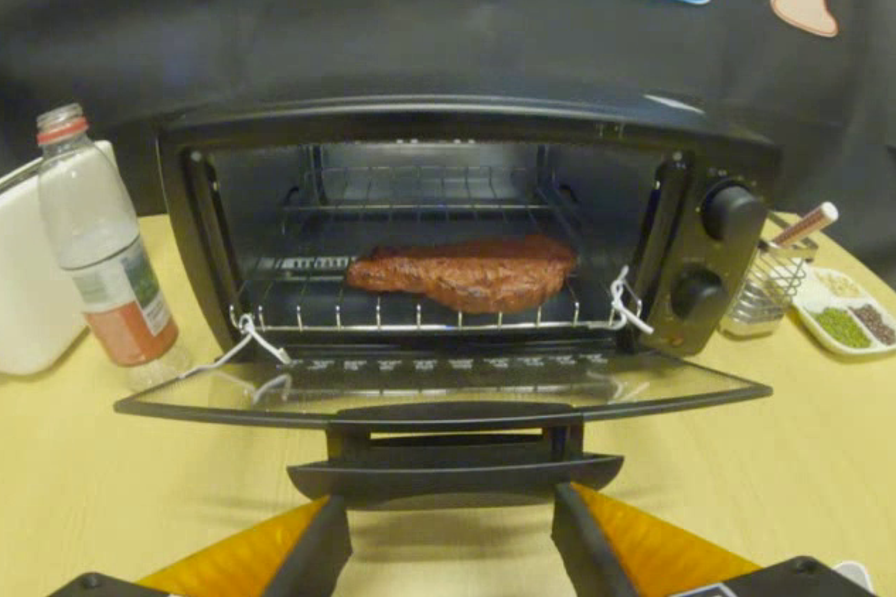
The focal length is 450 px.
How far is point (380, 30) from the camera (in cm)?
43.9
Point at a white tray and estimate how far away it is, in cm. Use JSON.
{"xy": [814, 296], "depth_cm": 36.3}
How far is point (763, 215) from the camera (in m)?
0.220
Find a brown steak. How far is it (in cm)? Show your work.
Position in the image: (487, 275)
Opposite edges: (353, 286), (572, 269)
Size in pixels = sqrt((572 - 353)^2 + (286 - 269)^2) = 220 px
Actual size ≈ 16.8 cm
Distance from the camera = focal length * actual size / size in pixels = 450 * 16.8 / 220 = 34.4 cm
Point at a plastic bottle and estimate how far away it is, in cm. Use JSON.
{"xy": [85, 204], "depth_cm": 20.4}
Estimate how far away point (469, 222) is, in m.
0.446
